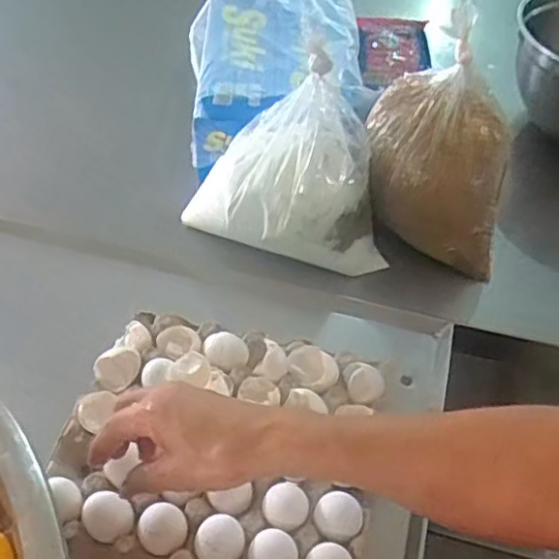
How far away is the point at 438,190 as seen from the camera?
2.555 ft

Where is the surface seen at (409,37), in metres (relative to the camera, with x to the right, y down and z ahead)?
(0.226, -0.421, 1.152)

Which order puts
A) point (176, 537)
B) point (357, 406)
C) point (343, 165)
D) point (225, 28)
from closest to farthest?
point (176, 537)
point (357, 406)
point (343, 165)
point (225, 28)

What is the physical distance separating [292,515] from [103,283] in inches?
16.57

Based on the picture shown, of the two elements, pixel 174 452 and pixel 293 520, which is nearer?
pixel 174 452

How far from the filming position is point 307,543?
1.752ft

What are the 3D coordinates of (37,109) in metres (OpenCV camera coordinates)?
(-0.377, -0.263, 1.002)

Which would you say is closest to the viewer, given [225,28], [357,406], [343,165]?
[357,406]

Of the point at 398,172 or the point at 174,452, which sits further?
the point at 398,172

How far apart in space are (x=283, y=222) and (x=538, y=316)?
0.34 m

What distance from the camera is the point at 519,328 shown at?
79.5 centimetres

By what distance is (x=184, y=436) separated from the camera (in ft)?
1.37

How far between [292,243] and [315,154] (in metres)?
0.11

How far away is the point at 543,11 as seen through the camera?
108.9cm

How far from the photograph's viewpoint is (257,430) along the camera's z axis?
0.42m

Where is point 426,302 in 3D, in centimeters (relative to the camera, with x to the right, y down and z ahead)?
(18.9, 3.1, 83.0)

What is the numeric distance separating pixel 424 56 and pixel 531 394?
627 mm

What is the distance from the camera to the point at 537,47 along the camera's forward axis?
3.033 feet

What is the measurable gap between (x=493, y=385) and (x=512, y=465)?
431mm

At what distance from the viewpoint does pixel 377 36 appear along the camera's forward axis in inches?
44.55

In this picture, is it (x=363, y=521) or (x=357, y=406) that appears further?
(x=357, y=406)

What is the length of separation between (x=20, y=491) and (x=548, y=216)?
0.91m

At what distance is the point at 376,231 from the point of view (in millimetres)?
822
